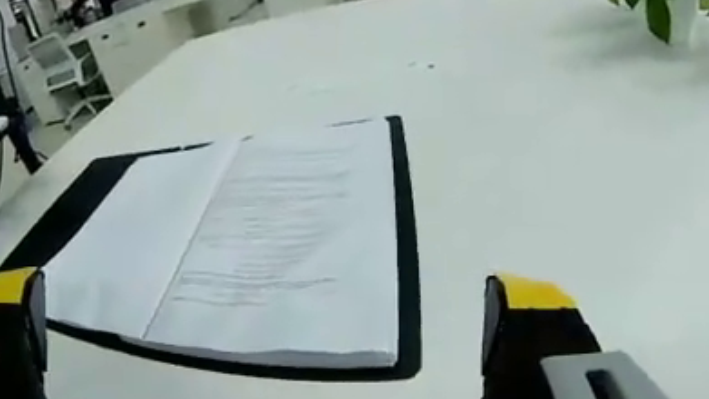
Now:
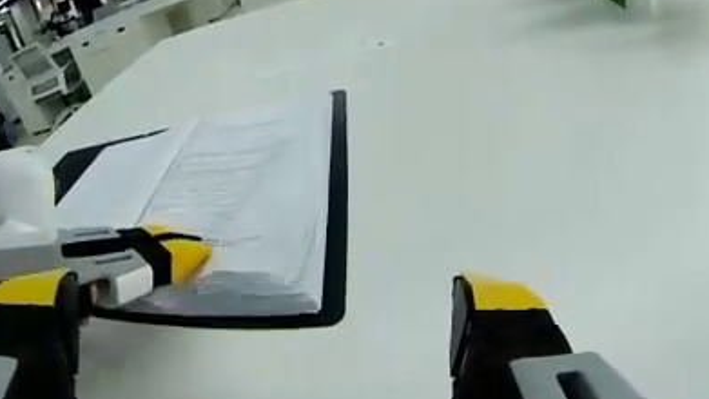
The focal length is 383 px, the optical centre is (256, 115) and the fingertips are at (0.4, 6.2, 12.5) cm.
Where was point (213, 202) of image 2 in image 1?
[268, 235]
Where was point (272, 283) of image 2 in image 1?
[343, 333]
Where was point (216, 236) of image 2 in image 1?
[277, 276]
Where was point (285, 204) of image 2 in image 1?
[350, 244]
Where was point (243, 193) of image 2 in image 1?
[302, 227]
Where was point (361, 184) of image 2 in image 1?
[428, 224]
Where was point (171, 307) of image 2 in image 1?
[234, 353]
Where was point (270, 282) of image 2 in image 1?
[341, 331]
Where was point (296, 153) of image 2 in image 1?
[356, 186]
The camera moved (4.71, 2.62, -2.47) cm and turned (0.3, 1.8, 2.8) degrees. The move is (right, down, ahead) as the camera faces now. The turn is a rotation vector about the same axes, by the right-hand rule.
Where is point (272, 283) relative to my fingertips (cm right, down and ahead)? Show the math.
Same point in image 1: (343, 333)
Lens distortion: too large to triangulate
Depth by eye ≈ 22.9 cm
Right of the camera ≈ 1.0 cm
Down from the camera ≈ 10.8 cm
Offset = (right, down, depth) − fingertips = (1.0, 10.8, 22.9) − (0.4, 6.2, 12.5) = (0.6, 4.6, 10.4) cm
Is that point where the fingertips would close? no
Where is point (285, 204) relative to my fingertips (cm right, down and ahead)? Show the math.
Same point in image 1: (350, 244)
Lens distortion: too large to triangulate
Depth by eye ≈ 31.1 cm
Right of the camera ≈ 2.4 cm
Down from the camera ≈ 7.4 cm
Offset = (right, down, depth) − fingertips = (2.4, 7.4, 31.1) − (0.4, 6.2, 12.5) = (2.0, 1.2, 18.6) cm
Is that point where the fingertips would close? no
